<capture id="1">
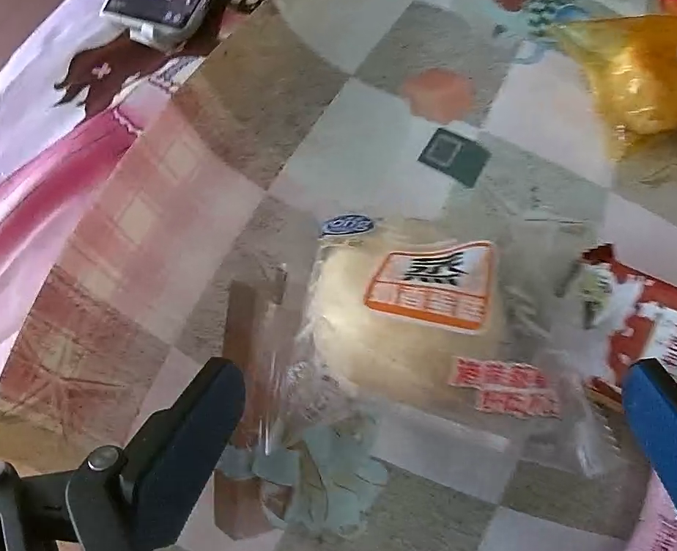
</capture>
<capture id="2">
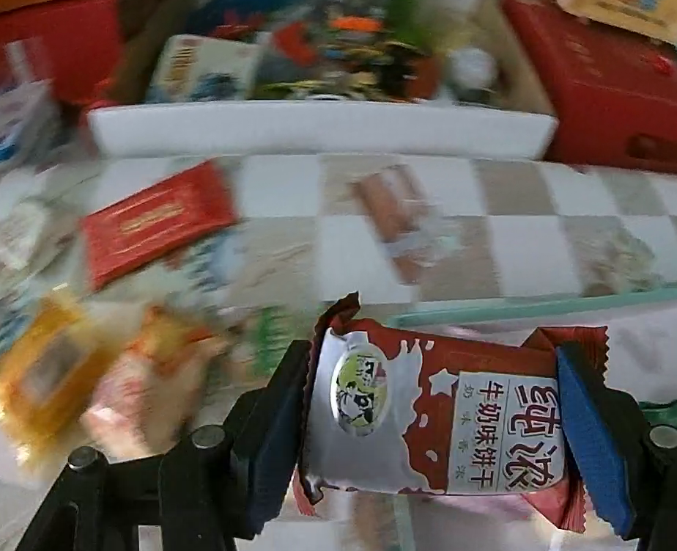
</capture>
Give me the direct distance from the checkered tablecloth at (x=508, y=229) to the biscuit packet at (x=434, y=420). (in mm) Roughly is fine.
246mm

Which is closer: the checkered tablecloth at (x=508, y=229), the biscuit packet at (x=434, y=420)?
the biscuit packet

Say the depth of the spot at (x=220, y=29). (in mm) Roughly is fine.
447mm

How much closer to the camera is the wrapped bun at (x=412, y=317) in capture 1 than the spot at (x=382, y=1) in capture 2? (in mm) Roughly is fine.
361mm

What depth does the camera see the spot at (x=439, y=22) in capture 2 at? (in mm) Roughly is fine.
525mm

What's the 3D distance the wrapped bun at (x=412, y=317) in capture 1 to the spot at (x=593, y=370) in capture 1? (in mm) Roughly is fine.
61mm

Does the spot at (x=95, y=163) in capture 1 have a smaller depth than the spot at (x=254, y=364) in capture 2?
yes

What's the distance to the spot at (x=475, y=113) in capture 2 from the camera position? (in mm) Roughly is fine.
334mm

